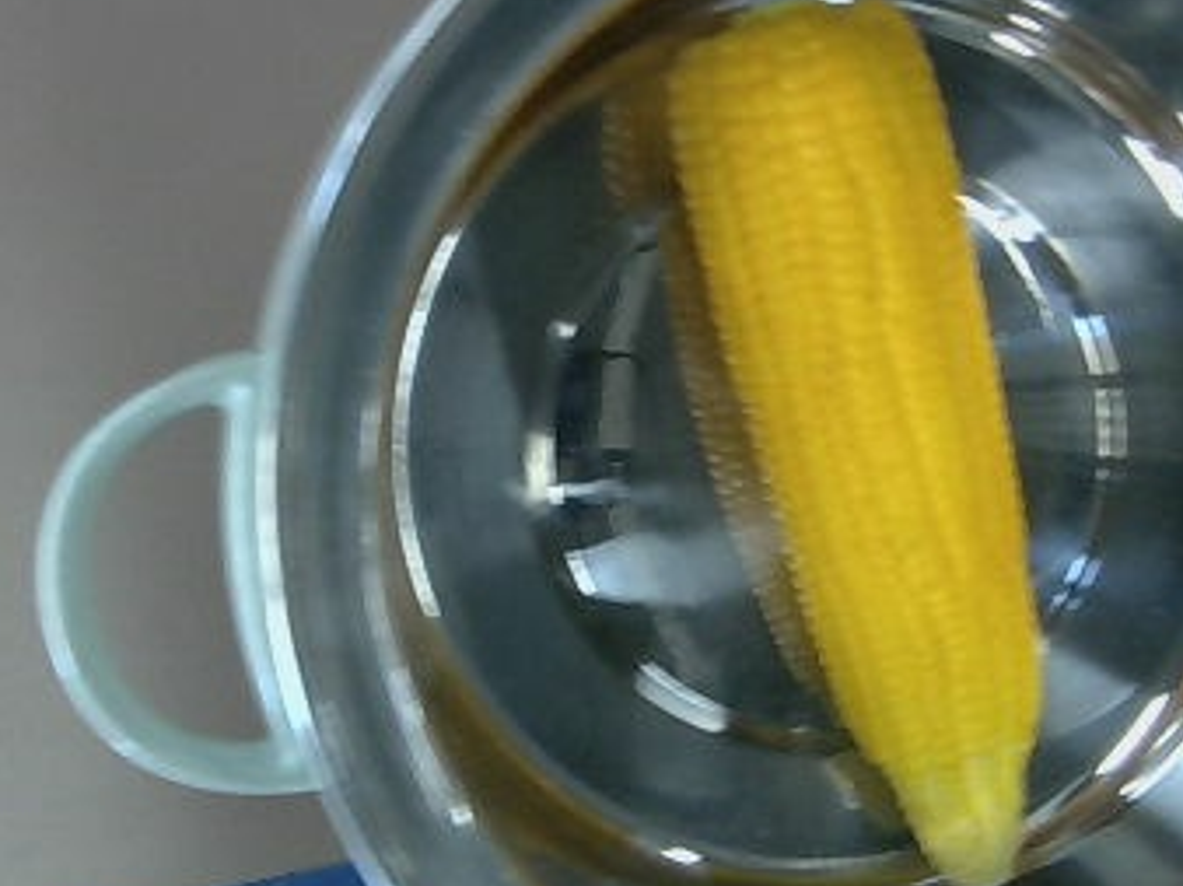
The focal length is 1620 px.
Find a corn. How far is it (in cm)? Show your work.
Position in the image: (813, 155)
Edge pixels: (775, 9), (994, 882)
Size in pixels = √((994 - 775)² + (882 - 9)²) = 900 px
Physical size ≈ 17.9 cm
Depth = focal length · physical size / size in pixels = 1620 · 17.9 / 900 = 32.2 cm
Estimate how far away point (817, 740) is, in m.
0.358
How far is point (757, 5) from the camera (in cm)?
29.9
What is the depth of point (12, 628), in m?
0.377
